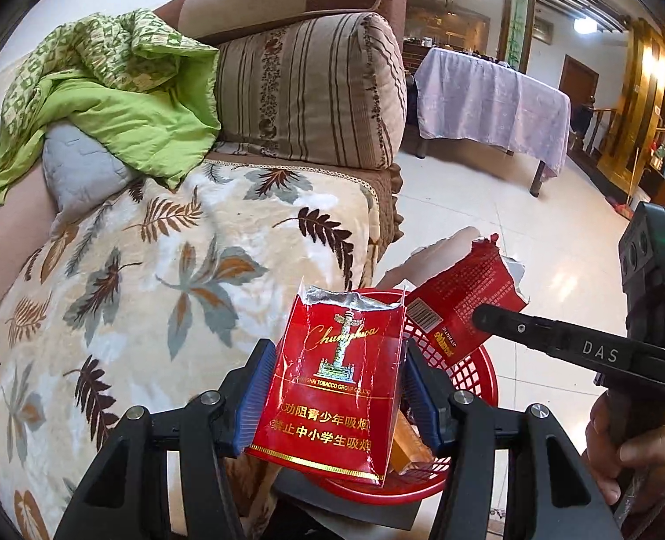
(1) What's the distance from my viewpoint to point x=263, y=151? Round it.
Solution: 55 centimeters
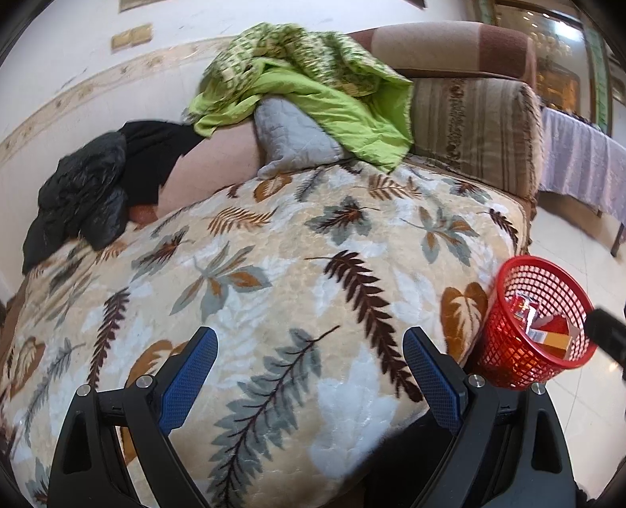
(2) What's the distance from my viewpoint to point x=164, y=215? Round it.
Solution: 63 centimeters
